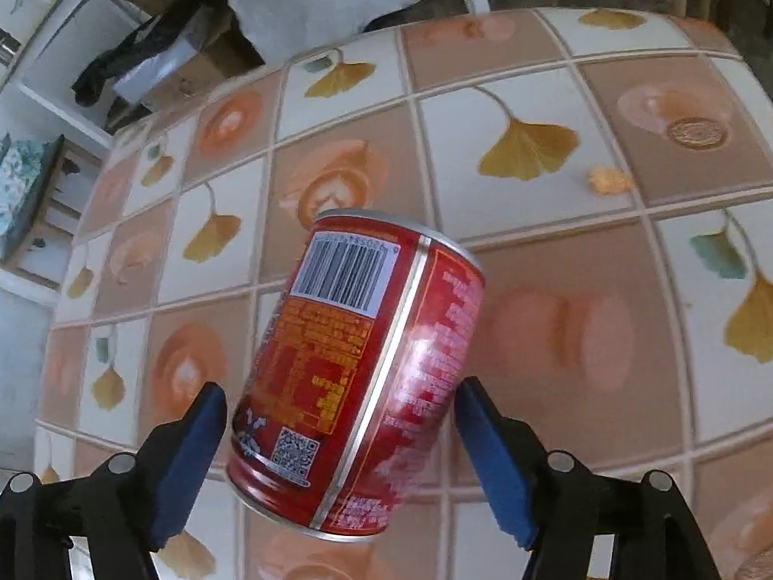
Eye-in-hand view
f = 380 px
Compared with the small orange scrap near (611, 180), is the red drink can near (360, 371) further right or left in the photo?
(A) right
(B) left
Answer: B
Is the red drink can near (360, 371) narrow enough to fit between fingers with a 120 mm opening?
(A) Yes
(B) No
Answer: A
Assuming the red drink can near (360, 371) stays put, should the small orange scrap near (611, 180) be carried down or up in the picture to reach it?
(A) up
(B) down
Answer: B
